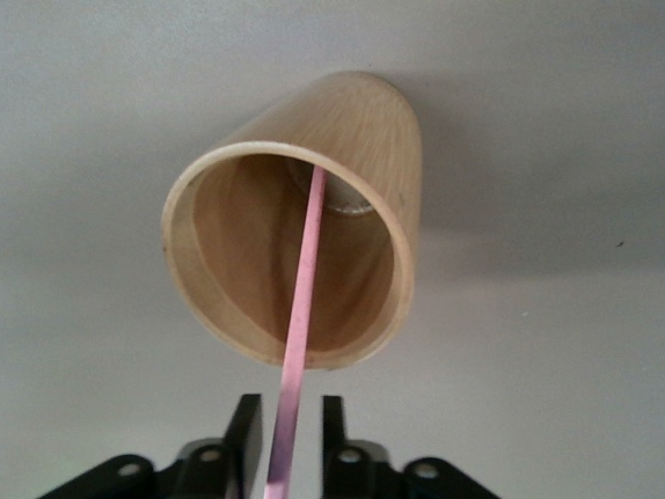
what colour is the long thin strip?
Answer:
pink
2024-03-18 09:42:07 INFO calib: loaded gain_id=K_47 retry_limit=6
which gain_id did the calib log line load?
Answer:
The gain_id loaded was K_47.
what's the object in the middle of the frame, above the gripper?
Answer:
It's a round, hollow container that looks like a wooden cup.
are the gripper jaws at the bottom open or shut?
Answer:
The gripper jaws are open, with a gap between them.
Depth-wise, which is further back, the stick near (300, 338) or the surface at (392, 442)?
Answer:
the surface at (392, 442)
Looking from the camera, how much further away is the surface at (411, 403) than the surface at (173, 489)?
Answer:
roughly 22.4 cm
